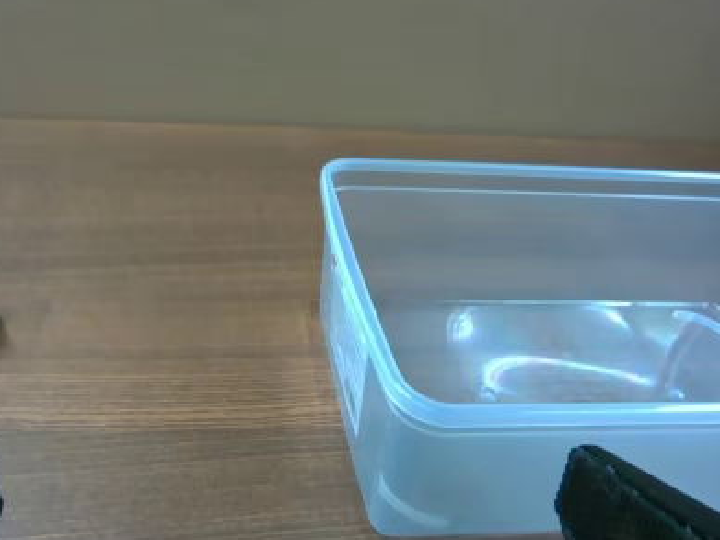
I want to know how far the spot at (404, 371) is from the camera.
350 mm.
which is deeper the spot at (177, 166) or the spot at (510, 400)
The spot at (177, 166).
Let me know the depth of the spot at (564, 410).
212 mm.
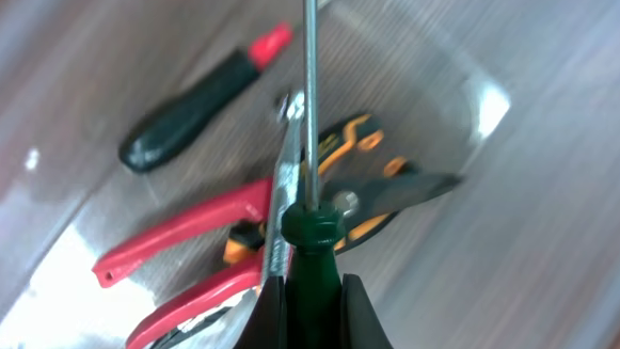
I want to know how far the spot at (526, 176) is from the camera.
214 mm.
which is deeper the spot at (555, 78) or the spot at (83, 316)
The spot at (555, 78).
Let me know the depth of the spot at (91, 270).
175 mm.
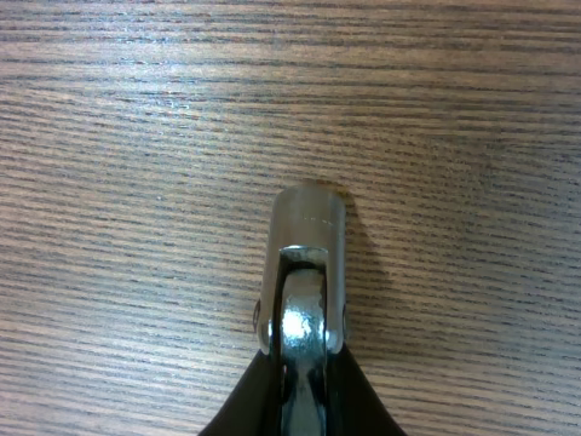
I want to know how far the spot at (344, 142) is from the camera.
91 mm.
Let me know the depth of the spot at (541, 369).
99 mm.
